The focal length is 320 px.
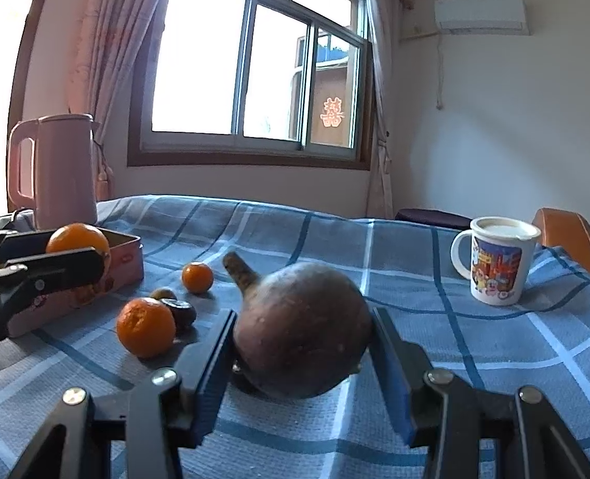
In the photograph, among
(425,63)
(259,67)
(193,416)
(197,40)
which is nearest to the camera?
(193,416)

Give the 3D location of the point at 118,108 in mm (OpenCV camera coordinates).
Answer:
(-736, -538, 1090)

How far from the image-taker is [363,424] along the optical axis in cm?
16.2

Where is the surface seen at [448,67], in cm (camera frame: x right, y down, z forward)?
(126.8, -142.3, 213.1)

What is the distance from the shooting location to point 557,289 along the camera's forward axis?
0.974ft

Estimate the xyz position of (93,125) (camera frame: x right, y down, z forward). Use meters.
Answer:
(-0.393, -0.219, 0.500)

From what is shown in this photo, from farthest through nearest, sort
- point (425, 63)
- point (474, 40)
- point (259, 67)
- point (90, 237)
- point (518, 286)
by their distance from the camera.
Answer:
point (425, 63)
point (474, 40)
point (259, 67)
point (518, 286)
point (90, 237)

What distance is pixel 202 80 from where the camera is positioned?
1444 millimetres

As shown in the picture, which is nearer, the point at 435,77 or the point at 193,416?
the point at 193,416

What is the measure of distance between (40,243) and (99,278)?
0.176 ft

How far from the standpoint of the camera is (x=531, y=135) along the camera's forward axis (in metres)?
1.777

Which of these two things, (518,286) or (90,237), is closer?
(90,237)

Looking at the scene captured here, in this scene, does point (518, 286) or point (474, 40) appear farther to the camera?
point (474, 40)

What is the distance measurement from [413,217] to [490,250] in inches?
72.30

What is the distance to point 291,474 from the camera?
0.130 meters

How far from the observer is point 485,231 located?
1.089 feet

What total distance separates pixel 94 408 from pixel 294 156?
1.910m

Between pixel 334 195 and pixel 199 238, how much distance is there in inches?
72.87

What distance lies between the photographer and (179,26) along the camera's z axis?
1.240 metres

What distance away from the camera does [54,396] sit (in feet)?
0.478

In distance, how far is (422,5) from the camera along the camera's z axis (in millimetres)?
2108

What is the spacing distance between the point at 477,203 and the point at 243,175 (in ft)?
5.881

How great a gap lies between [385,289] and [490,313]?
13.6 centimetres
